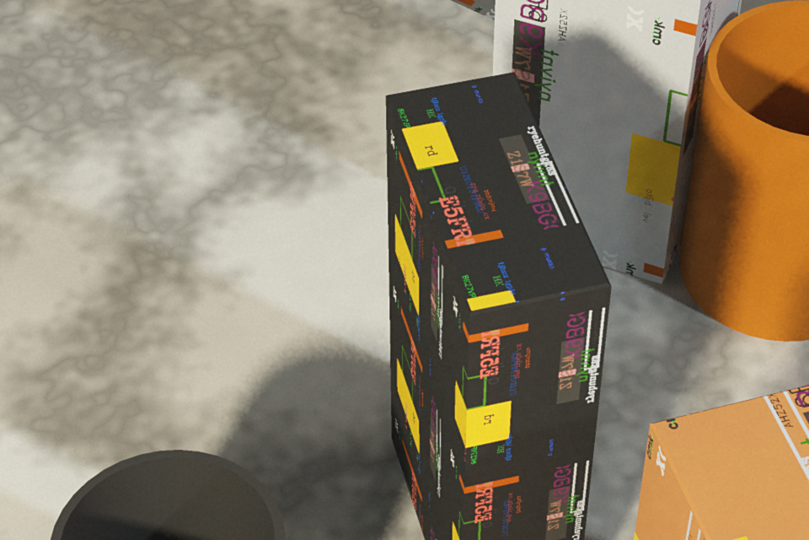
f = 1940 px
**Question:** Say how far the box at [490, 317] is from the surface at [432, 149]. Report lengths in cm.
**Answer:** 6.3 centimeters

**Question:** Find the depth of the surface at [758, 0]. Report lengths in cm.
**Answer:** 196.4 centimeters

**Question:** Looking at this photo, what's the depth of the box at [490, 317] (cm)?
**Answer:** 51.7 centimeters

**Question:** How far does the surface at [378, 464] lie from the point of view of this shot (cm)?
**Answer:** 68.7 centimeters

**Question:** Estimate how far from the lens the surface at [784, 112] is. Report lengths in cm.
**Answer:** 73.6 centimeters

